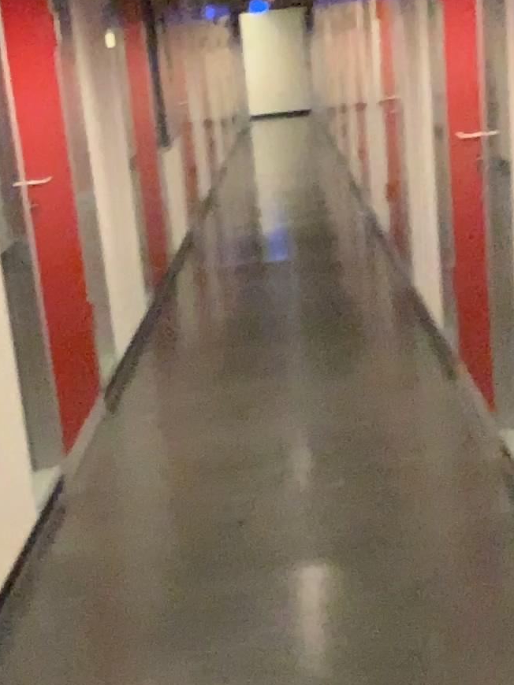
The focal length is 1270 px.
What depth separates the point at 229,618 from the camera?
10.6 feet

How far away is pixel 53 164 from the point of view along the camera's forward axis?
15.3 ft

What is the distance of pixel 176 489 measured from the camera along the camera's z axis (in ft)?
13.8

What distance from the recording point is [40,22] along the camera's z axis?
462 cm

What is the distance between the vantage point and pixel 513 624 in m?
3.03

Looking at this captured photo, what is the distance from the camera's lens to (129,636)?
10.5 feet

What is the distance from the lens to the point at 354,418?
4810 millimetres

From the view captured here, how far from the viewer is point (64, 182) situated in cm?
482
